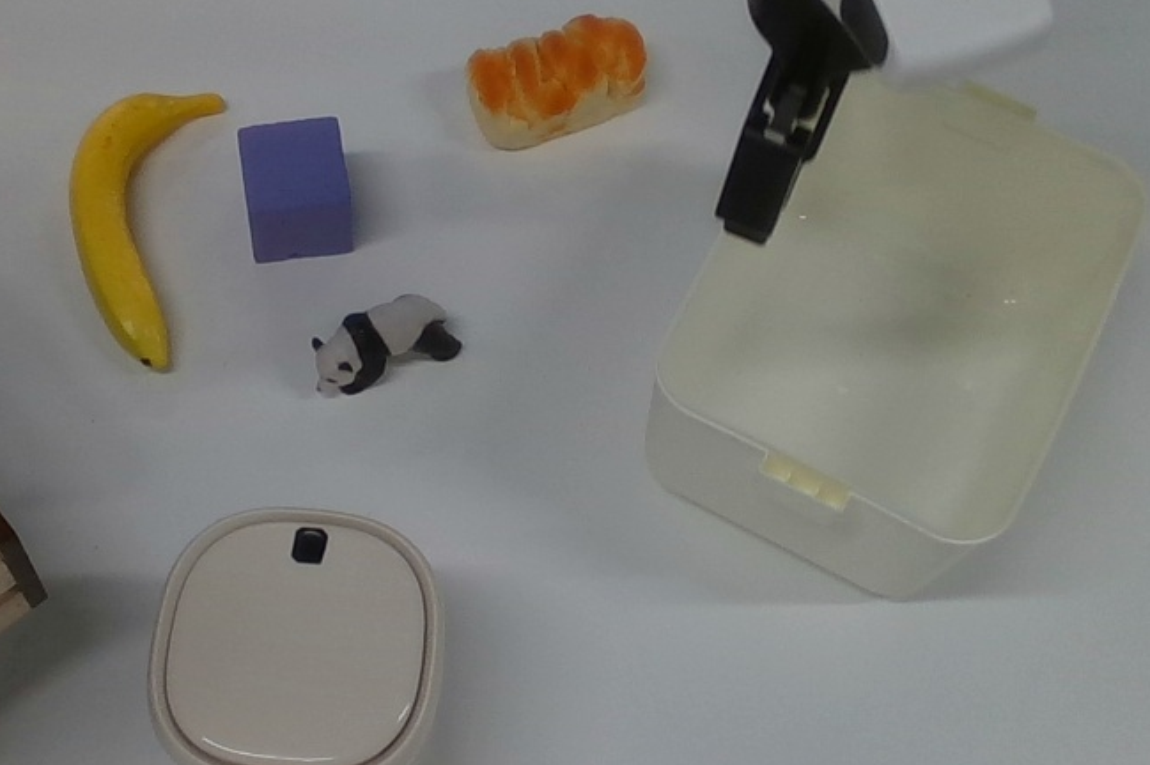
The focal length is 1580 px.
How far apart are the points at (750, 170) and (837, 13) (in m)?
0.079
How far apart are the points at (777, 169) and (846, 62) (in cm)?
5.1
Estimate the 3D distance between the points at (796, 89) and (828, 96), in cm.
2.3
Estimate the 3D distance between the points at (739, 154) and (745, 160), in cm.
0.3
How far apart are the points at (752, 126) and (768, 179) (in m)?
0.027
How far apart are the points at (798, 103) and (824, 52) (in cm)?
3.0
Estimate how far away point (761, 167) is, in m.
0.675
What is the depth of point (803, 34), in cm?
64.1
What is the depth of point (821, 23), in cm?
63.1
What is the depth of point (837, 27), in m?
0.630
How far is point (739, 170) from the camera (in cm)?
67.8
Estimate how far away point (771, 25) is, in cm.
65.0
